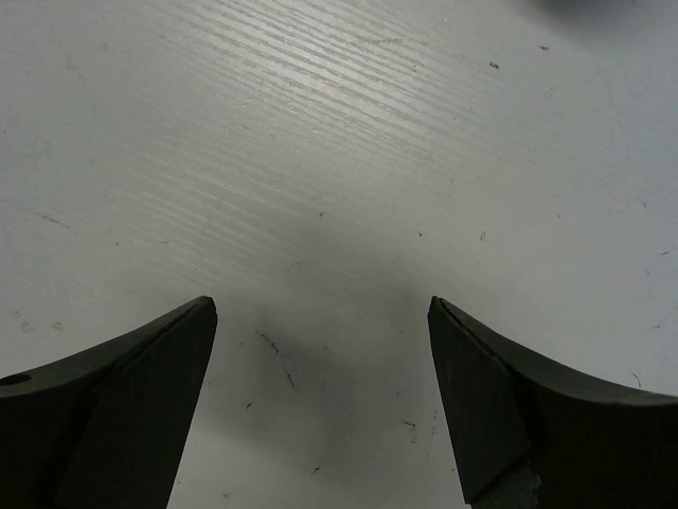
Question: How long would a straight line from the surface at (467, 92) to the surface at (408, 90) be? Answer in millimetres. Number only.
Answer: 26

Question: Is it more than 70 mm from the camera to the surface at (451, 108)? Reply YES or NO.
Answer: YES.

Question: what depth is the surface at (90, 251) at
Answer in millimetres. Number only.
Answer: 191

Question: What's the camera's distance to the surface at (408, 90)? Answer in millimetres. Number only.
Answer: 177

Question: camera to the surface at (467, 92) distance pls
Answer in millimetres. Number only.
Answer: 178

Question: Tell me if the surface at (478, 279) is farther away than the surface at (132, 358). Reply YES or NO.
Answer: YES.

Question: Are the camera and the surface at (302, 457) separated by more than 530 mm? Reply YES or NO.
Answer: NO.

